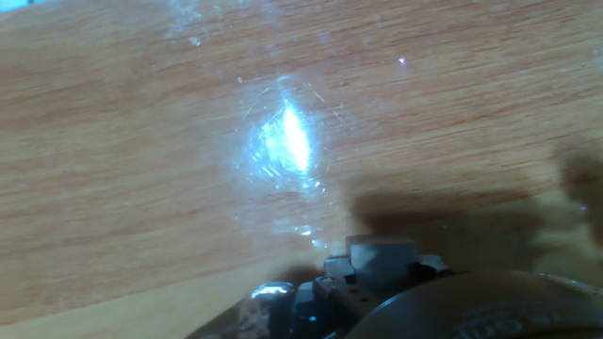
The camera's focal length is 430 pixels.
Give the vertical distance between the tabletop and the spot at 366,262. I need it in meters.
0.046 meters

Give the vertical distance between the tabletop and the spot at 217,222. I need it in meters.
0.000 meters

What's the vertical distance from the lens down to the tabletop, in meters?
0.228 meters

